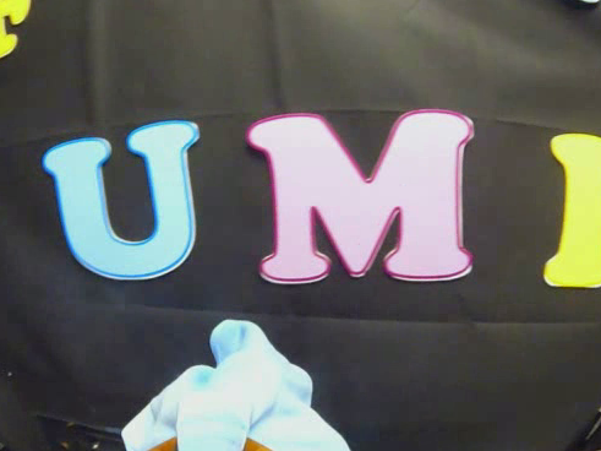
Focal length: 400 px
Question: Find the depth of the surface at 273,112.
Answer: 623 millimeters

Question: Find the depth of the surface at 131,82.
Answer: 634 millimeters

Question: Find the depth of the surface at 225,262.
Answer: 674 millimeters

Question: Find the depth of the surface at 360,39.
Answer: 587 millimeters

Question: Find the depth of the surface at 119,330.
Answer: 715 millimeters

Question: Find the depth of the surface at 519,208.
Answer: 600 millimeters

